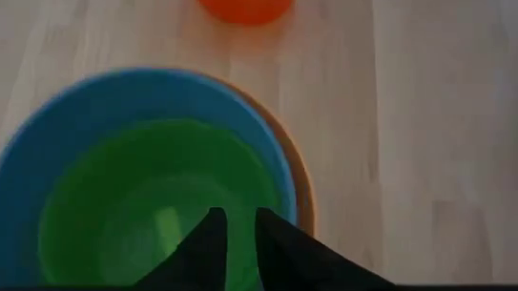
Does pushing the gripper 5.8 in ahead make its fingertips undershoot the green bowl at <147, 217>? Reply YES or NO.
NO.
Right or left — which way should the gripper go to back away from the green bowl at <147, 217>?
right
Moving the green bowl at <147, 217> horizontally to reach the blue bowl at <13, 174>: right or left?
left
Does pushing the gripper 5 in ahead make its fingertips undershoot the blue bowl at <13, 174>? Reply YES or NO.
NO.
